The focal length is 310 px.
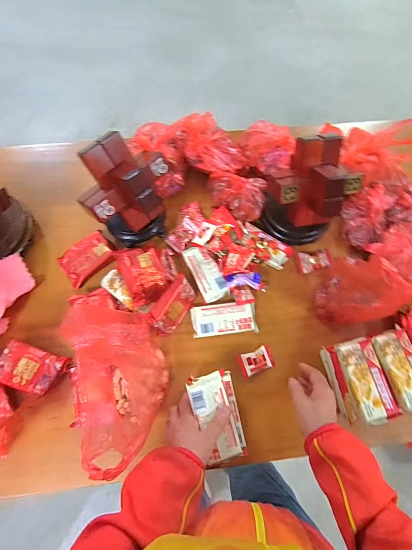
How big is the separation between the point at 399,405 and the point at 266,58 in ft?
7.520

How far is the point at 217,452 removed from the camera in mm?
502

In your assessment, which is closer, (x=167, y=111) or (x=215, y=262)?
(x=215, y=262)

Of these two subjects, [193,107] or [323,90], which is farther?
[193,107]

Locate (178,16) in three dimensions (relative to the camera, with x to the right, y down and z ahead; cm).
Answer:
(-20.0, -190.9, 225.4)

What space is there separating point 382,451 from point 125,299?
137.4 centimetres

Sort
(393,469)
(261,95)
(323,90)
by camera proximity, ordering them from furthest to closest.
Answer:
(261,95) > (323,90) > (393,469)

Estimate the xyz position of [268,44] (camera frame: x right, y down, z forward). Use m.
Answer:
(0.428, -1.569, 2.084)

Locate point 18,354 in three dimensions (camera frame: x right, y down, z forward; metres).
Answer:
(-0.370, 0.157, 0.603)

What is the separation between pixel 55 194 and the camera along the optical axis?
0.894 metres

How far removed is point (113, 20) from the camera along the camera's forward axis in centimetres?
220.2

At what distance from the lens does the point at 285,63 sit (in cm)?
202.3

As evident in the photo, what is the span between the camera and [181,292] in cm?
61.9

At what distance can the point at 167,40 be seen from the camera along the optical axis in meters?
2.165

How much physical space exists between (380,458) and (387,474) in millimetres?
80

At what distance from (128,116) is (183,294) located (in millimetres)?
1901

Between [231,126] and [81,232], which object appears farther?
[231,126]

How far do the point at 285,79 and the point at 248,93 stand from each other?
0.258 m

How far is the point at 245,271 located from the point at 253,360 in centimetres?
18.7

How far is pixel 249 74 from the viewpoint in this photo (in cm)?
210.3

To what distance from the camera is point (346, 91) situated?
1887 mm

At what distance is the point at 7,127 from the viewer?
183.6 cm

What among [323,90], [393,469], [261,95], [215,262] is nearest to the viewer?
[215,262]
